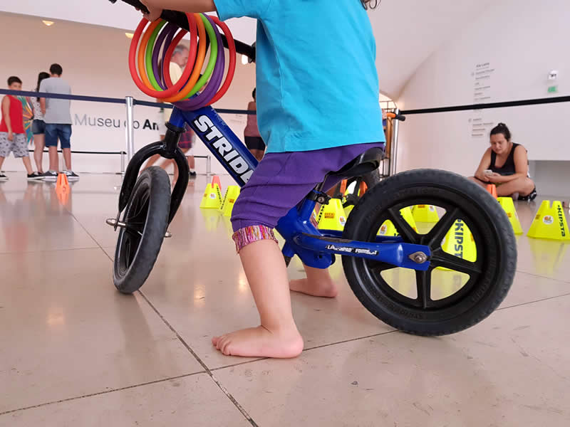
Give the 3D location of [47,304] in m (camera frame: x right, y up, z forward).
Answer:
(-0.70, -0.27, 1.28)

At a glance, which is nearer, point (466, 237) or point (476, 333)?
point (476, 333)

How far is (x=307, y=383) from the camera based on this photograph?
0.89 metres

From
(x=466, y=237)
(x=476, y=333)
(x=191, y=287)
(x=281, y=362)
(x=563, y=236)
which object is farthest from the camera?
(x=563, y=236)

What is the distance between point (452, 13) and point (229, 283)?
8.08 m

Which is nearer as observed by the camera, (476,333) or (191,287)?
(476,333)

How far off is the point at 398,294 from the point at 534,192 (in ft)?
16.5

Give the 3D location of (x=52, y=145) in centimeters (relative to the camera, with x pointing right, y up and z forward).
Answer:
(-328, 96, 612)

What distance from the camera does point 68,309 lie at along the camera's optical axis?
1248 millimetres

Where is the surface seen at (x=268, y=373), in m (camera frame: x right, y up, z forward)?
(-0.04, -0.34, 0.92)

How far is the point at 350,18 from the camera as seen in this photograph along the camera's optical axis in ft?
3.57

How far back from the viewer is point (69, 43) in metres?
8.73

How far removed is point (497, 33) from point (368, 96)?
25.3 feet

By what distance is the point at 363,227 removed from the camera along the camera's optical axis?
122 cm

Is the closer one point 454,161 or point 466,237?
point 466,237

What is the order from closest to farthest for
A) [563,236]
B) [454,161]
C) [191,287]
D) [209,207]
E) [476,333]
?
[476,333], [191,287], [563,236], [209,207], [454,161]

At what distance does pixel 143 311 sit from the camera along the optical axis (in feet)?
4.13

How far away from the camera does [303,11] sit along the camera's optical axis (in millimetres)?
1023

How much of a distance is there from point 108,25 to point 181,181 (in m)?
5.27

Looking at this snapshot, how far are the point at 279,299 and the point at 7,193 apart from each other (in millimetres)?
3949

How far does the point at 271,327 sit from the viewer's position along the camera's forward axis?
3.34ft

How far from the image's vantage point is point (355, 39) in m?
1.10

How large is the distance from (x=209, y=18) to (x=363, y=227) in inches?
30.5
